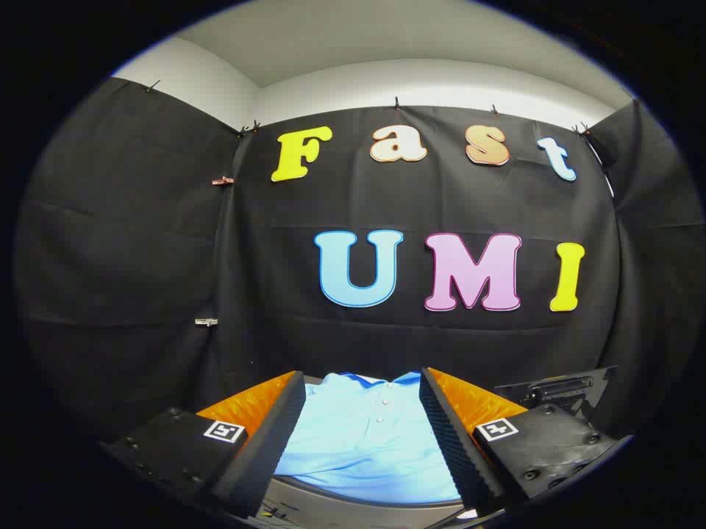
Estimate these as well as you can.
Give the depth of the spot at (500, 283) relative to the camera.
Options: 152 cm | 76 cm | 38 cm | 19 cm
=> 76 cm
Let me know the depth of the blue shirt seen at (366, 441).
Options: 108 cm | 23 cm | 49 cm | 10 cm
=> 23 cm
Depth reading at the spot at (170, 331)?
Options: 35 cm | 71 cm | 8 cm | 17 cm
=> 71 cm
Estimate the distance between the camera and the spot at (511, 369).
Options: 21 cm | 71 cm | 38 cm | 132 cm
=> 71 cm
